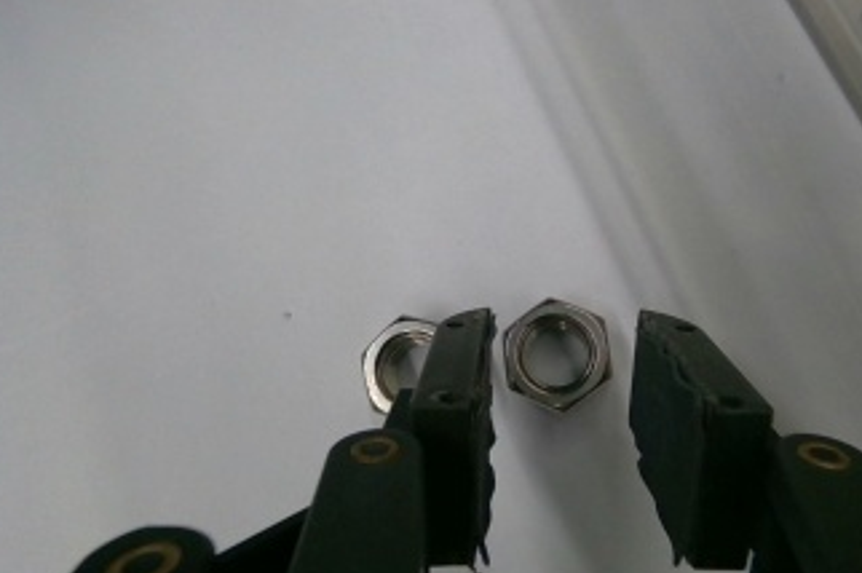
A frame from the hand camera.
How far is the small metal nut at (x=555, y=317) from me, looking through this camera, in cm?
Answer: around 12.6 cm
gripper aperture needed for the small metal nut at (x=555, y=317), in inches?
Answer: around 0.8 in
